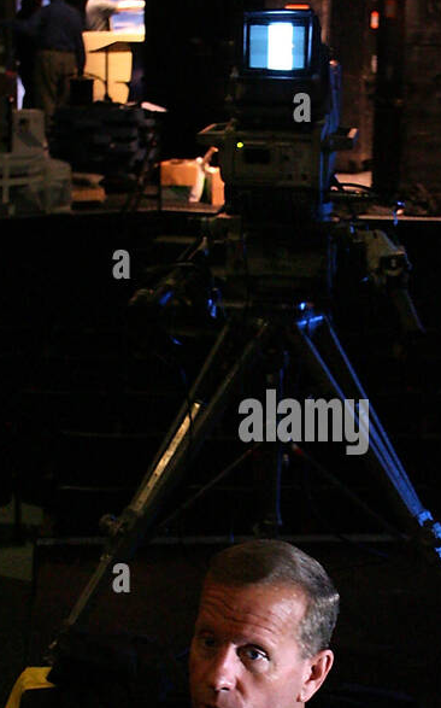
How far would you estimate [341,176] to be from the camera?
1366cm

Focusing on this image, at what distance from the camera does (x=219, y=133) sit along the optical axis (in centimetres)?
369

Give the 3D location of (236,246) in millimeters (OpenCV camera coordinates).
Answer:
(41, -263, 3720)

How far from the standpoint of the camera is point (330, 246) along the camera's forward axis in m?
3.71

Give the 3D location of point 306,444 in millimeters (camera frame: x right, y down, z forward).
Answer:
(333, 349, 5739)

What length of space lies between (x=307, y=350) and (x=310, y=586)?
162cm

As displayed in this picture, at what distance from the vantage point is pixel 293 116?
3.63 meters

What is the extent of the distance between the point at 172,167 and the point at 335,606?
922cm

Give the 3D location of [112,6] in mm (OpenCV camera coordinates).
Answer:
(-1092, -3536, 15701)

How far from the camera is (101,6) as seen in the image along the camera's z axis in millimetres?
15651

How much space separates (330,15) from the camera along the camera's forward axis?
1243cm

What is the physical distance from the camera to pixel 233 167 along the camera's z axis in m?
3.61

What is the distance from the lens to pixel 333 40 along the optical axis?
41.0 feet

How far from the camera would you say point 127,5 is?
16.9 meters
